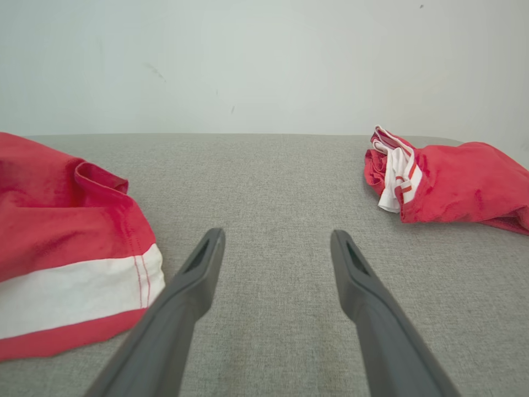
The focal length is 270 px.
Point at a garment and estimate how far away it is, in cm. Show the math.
Pixel: (28, 220)
Edge pixels: (47, 146), (47, 356)
Size in the image = 356 − 146 = 210 px
Physical size ≈ 14.1 cm
Depth = focal length × physical size ÷ size in the image = 270 × 14.1 ÷ 210 = 18.1 cm
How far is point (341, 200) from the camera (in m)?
0.276
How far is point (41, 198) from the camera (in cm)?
18.5
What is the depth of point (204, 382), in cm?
15.1
